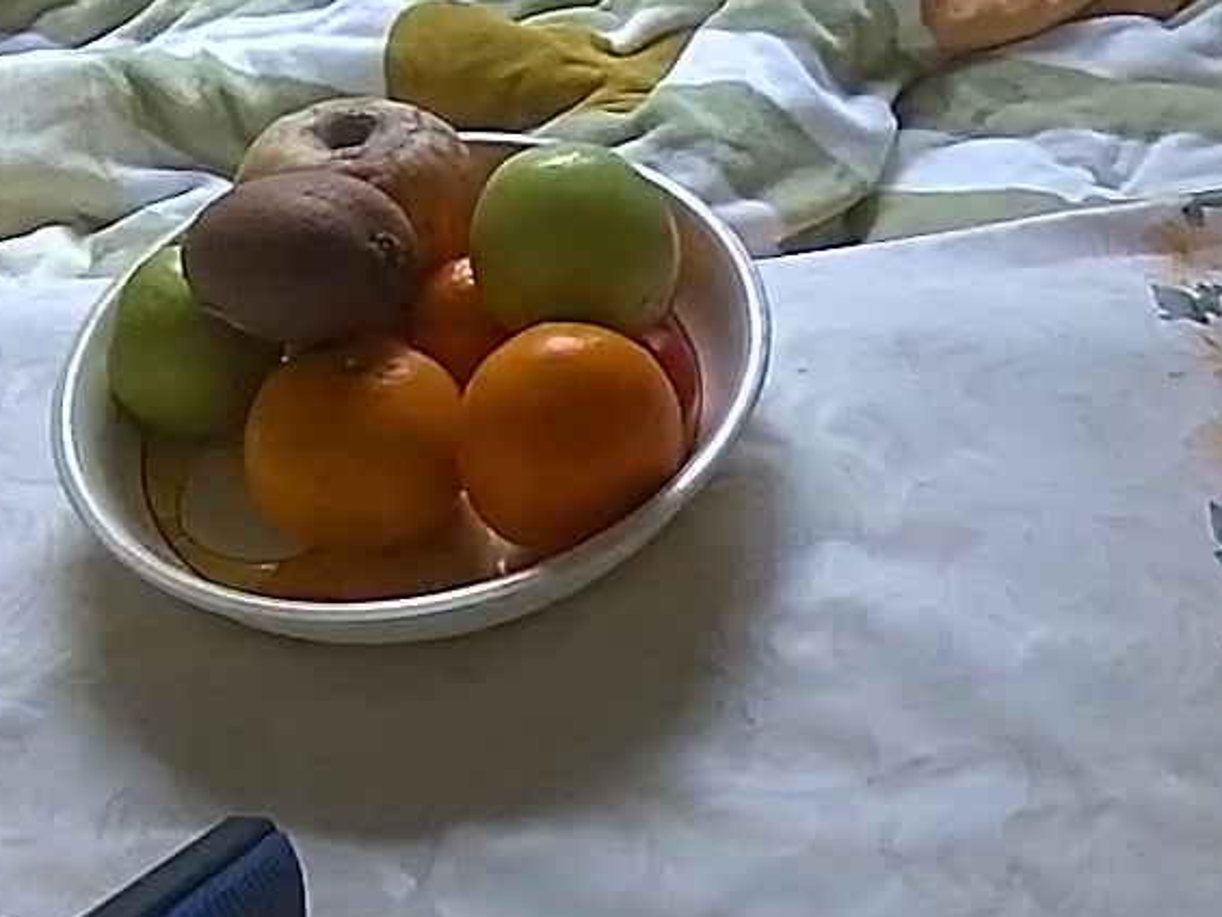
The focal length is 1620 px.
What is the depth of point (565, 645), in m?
0.396
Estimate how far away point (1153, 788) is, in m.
0.364
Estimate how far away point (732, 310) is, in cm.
44.2
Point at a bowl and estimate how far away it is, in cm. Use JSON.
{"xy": [143, 526], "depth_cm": 40.1}
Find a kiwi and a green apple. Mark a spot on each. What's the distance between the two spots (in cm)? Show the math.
Kiwi: pixel (301, 254), depth ≈ 37.7 cm
Green apple: pixel (576, 234), depth ≈ 39.9 cm
Gap in the image plane ≈ 6.5 cm
Depth gap = 39.9 - 37.7 = 2.2 cm
Distance = √(gap in the image plane² + depth gap²) = √(6.5² + 2.2²) = 6.9 cm
